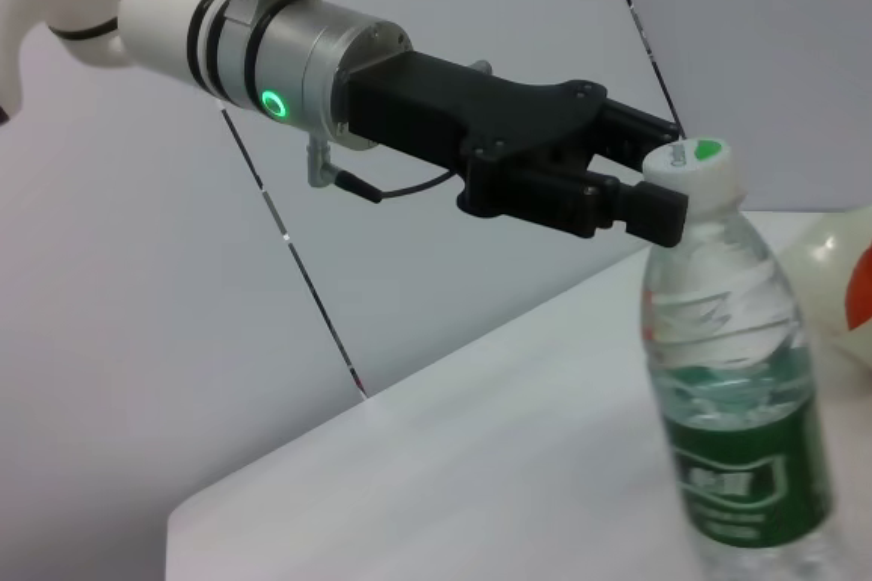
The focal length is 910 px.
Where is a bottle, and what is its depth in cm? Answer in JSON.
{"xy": [743, 385], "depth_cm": 33.1}
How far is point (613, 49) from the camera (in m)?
0.909
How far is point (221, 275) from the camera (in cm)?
81.7
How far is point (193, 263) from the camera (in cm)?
80.9
